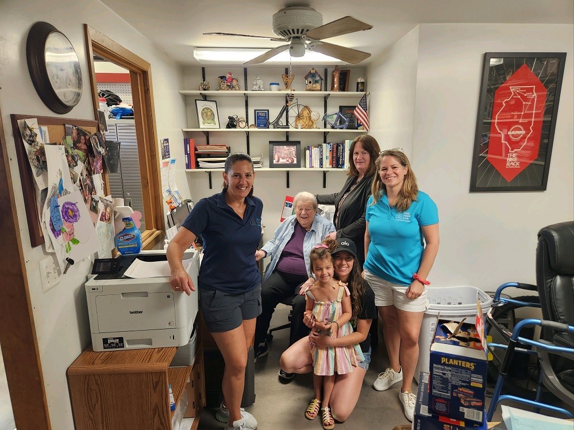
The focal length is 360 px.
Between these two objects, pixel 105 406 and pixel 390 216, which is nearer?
pixel 105 406

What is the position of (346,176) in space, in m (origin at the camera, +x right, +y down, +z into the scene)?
(0.68, -0.44, 4.08)

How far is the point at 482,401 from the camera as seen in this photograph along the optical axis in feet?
3.89

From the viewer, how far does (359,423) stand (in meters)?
2.11

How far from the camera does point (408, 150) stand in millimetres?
2661

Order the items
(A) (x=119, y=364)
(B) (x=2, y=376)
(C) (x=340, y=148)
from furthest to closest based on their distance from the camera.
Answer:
(C) (x=340, y=148) → (B) (x=2, y=376) → (A) (x=119, y=364)

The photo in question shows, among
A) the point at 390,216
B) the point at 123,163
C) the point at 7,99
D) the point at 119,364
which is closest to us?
the point at 7,99

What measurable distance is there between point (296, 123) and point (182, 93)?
123 cm

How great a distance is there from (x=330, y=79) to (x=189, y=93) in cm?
149

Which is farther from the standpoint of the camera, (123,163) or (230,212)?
(123,163)

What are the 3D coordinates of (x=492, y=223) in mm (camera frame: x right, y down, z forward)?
(1581, 62, 2738)

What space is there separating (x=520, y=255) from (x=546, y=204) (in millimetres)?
440

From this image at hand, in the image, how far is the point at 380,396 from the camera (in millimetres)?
2319

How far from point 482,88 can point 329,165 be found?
168 cm

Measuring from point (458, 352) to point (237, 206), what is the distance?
3.76 ft

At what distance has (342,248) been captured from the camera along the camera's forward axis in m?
2.02

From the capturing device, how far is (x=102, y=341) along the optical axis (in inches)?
63.1

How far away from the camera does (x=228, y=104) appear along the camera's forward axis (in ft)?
12.8

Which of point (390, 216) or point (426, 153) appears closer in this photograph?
point (390, 216)

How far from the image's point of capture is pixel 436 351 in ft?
3.94

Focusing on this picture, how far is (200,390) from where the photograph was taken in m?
2.12

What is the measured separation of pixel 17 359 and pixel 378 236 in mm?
1767

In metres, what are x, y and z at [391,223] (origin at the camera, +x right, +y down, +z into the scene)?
(0.60, 0.05, 2.04)
